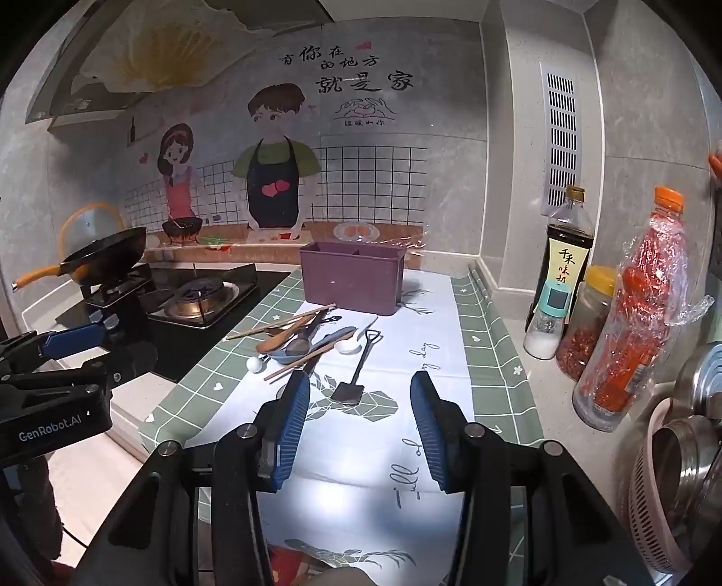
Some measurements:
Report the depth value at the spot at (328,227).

Maybe 694 mm.

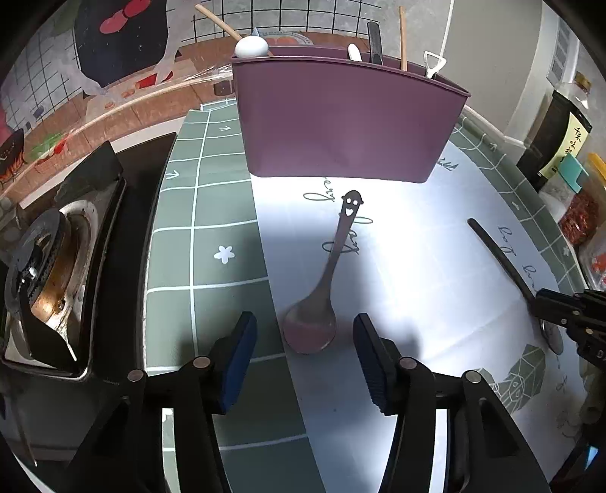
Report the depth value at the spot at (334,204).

Maybe 179 mm.

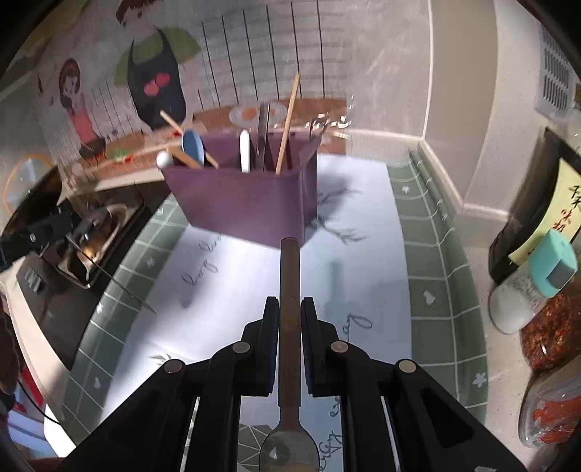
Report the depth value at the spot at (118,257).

Maybe 280 mm.

